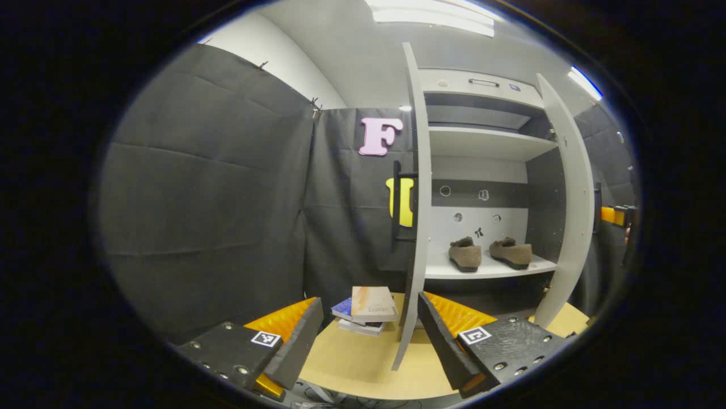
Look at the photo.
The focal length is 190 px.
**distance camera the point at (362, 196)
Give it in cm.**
The camera is 111.0 cm from the point at (362, 196).

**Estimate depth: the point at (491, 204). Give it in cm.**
Depth: 62.1 cm.

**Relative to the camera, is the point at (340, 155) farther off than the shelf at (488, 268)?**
yes

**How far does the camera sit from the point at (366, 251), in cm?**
Looks like 109.4 cm.

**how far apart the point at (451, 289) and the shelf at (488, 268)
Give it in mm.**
That's roughly 212 mm.

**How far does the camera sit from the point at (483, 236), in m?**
Its depth is about 0.632 m.

